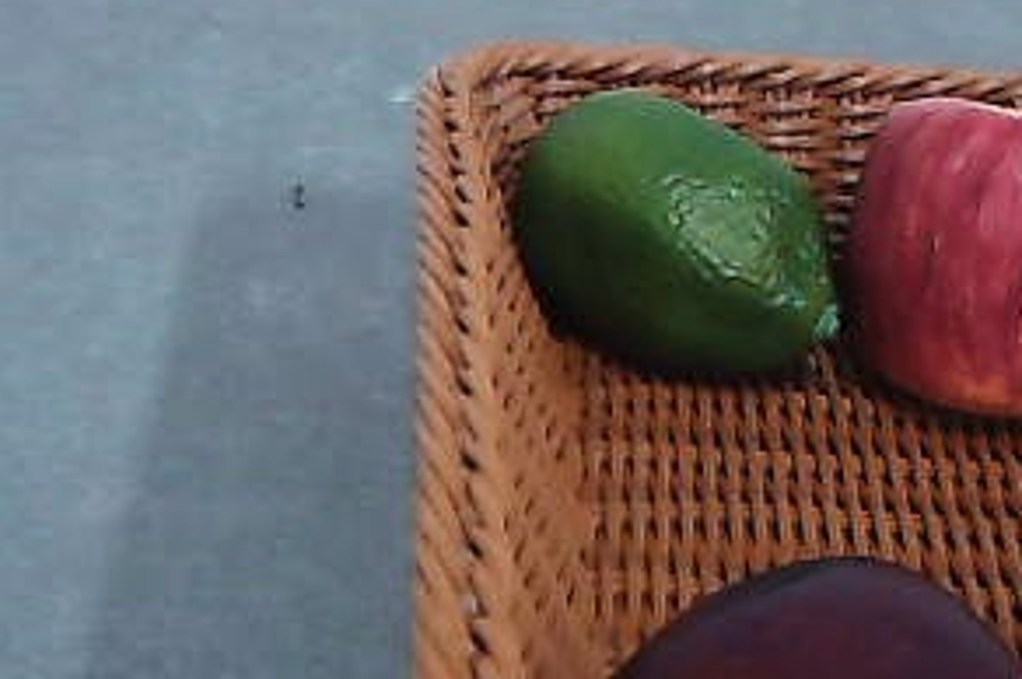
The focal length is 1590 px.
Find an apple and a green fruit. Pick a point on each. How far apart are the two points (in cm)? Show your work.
Apple: pixel (1009, 257), depth ~ 33.3 cm
Green fruit: pixel (666, 239), depth ~ 35.0 cm
Gap across the image ~ 7.1 cm
Depth gap = 35.0 - 33.3 = 1.7 cm
Straight-line distance = sqrt(gap across the image**2 + depth gap**2) = sqrt(7.1**2 + 1.7**2) = 7.3 cm
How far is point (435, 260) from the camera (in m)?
0.31
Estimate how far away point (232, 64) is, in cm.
54.7
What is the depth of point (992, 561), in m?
0.33
